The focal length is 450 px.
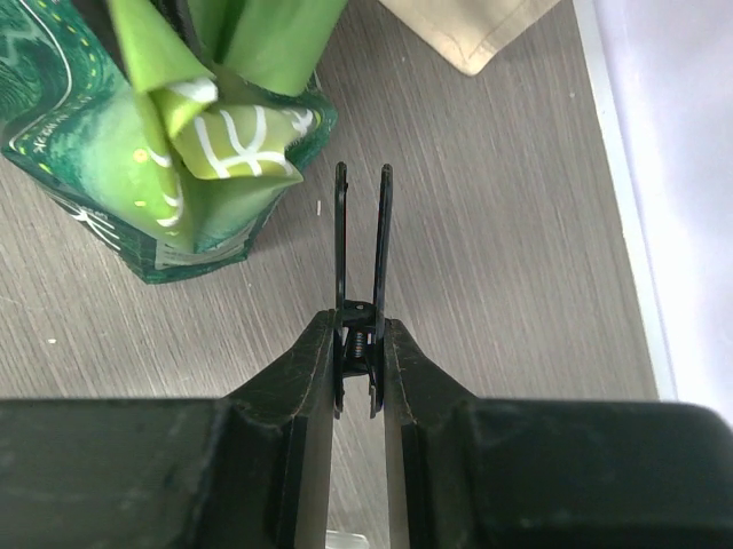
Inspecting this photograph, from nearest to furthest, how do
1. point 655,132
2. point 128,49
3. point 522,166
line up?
1. point 128,49
2. point 522,166
3. point 655,132

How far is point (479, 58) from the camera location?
12.39 inches

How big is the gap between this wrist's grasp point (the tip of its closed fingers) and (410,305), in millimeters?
170

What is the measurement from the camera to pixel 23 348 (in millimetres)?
252

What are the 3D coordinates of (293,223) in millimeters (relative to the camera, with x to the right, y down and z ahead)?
(-48, -33, 292)

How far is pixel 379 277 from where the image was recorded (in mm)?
139

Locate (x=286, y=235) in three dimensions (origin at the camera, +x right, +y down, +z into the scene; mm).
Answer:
(-53, -25, 291)

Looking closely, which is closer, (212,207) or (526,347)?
(212,207)

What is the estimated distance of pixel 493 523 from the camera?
30 mm

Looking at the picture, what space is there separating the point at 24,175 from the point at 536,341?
0.35 metres

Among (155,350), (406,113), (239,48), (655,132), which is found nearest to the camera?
(239,48)

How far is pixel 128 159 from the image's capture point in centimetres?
12.7

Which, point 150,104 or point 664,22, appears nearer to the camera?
point 150,104

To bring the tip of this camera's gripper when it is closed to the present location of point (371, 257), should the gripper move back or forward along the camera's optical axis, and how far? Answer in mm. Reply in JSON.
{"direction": "forward", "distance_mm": 158}

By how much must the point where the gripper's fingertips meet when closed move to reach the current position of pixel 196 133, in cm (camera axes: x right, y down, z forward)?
(-4.4, -5.7, -2.7)

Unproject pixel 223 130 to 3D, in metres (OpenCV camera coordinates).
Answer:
(-0.041, -0.041, 0.128)

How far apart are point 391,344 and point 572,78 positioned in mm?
327

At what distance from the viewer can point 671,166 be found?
1.168 ft

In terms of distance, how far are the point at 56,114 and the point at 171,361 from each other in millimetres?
168

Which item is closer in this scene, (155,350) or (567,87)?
(155,350)

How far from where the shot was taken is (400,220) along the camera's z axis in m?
0.31

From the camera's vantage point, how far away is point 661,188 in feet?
1.21

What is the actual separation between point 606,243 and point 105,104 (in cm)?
35.6

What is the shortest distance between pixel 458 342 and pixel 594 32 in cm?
27.1

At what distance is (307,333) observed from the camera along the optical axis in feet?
0.41

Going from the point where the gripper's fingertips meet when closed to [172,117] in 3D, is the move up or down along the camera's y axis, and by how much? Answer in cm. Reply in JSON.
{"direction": "up", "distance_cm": 5.2}

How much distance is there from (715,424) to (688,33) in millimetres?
391
